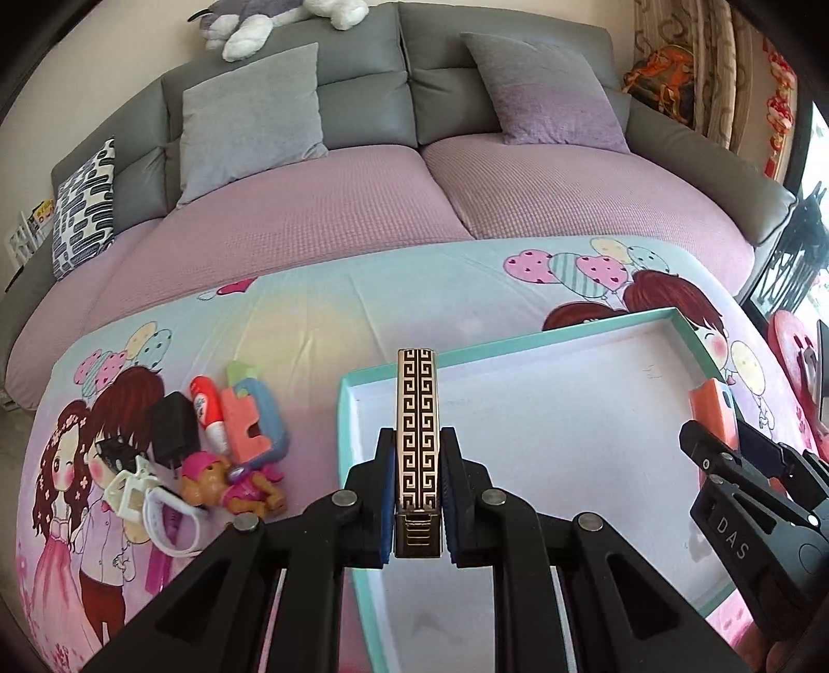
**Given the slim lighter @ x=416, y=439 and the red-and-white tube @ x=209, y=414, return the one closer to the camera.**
the slim lighter

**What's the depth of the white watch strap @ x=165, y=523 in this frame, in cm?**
16.2 centimetres

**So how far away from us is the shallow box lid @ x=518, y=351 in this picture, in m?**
0.217 metres

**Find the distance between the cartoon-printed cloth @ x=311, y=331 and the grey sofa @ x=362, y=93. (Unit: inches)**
30.2 inches

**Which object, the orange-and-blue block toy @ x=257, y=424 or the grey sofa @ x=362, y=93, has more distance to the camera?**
the grey sofa

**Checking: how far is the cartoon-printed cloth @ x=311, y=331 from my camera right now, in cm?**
27.0 centimetres

